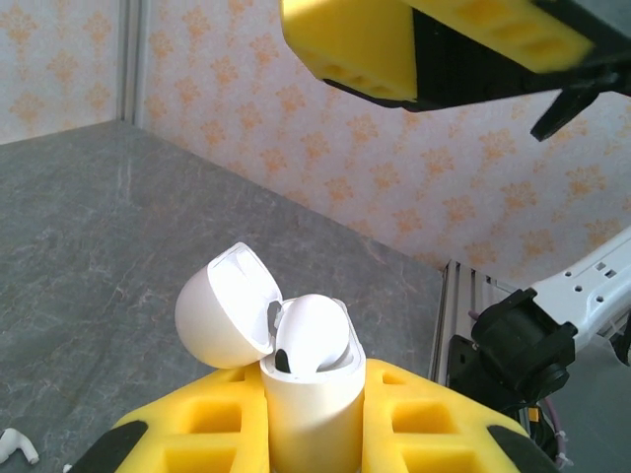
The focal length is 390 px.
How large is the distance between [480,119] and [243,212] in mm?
407

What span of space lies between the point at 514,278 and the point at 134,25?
84.2 cm

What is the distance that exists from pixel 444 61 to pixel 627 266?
0.310 meters

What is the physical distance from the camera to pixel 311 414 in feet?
0.223

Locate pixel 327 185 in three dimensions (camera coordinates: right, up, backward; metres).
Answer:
(0.033, 0.099, -0.747)

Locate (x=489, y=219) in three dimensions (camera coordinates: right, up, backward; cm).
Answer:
(30.9, 3.2, -66.8)

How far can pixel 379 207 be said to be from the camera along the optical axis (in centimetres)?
72.8

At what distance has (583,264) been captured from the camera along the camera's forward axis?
14.36 inches

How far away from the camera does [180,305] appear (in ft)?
0.238

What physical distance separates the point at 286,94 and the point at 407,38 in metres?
0.586

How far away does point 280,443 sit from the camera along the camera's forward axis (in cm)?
7.1

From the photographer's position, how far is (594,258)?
36.3 cm

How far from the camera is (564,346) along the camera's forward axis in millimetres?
340

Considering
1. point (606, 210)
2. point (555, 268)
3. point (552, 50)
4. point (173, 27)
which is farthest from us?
point (173, 27)

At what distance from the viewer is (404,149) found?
0.668 metres

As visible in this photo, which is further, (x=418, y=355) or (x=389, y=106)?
(x=418, y=355)

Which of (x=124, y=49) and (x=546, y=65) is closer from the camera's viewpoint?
(x=546, y=65)

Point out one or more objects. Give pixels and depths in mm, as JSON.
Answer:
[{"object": "open white charging case", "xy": [311, 399], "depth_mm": 67}]
